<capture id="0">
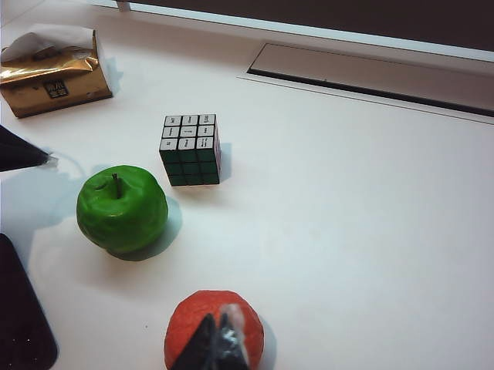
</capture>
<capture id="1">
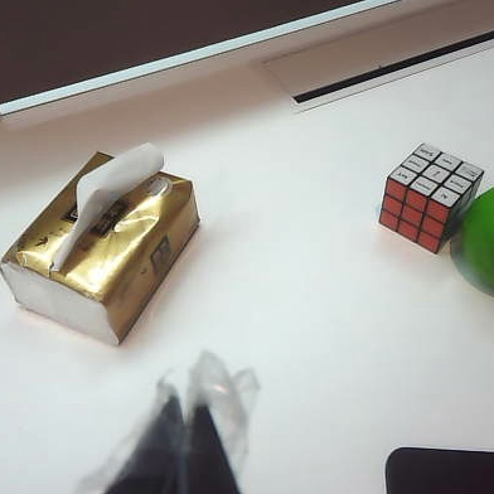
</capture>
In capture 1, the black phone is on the right.
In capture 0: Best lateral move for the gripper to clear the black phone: right.
